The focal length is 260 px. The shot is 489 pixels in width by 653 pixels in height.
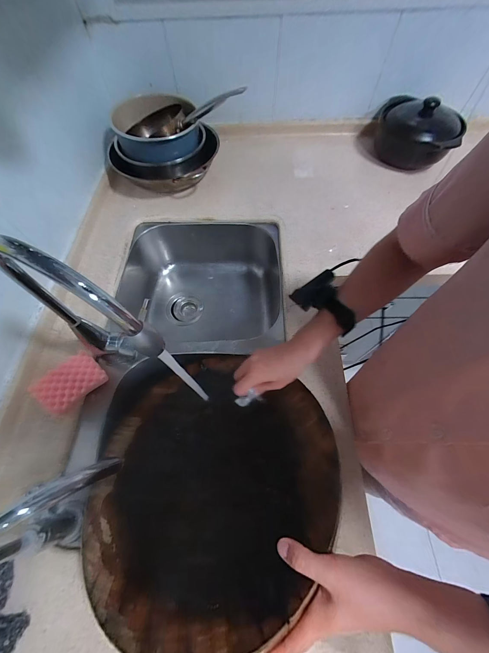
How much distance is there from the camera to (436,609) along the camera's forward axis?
0.254 metres

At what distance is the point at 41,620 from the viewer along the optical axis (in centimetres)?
36.8

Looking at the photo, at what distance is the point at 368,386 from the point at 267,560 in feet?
0.810

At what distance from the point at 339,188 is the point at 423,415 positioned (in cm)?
72.9

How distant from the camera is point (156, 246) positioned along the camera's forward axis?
0.733m

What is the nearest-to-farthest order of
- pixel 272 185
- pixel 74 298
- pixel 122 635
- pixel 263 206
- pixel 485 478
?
pixel 485 478 < pixel 122 635 < pixel 74 298 < pixel 263 206 < pixel 272 185

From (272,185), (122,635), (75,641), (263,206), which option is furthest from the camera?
(272,185)

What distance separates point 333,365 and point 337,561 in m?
0.289

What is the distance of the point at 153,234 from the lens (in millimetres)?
702

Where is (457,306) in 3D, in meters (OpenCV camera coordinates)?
(0.186, -0.020, 0.233)

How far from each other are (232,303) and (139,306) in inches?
11.19

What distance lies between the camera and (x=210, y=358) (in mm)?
539

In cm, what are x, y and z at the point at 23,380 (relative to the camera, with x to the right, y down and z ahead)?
(-40.6, 9.4, 47.3)

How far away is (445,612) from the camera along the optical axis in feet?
0.832

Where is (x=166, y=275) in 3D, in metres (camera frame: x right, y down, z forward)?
(-0.250, -0.170, 0.803)

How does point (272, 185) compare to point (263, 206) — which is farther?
point (272, 185)

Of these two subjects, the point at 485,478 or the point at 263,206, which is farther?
the point at 263,206

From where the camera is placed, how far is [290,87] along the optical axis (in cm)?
89.3

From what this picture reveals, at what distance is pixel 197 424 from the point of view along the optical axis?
443mm

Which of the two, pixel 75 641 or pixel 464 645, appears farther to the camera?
pixel 75 641

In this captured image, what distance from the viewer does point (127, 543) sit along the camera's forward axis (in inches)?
13.80

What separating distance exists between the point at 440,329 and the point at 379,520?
3.696 feet

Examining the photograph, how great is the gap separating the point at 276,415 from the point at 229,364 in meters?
0.142
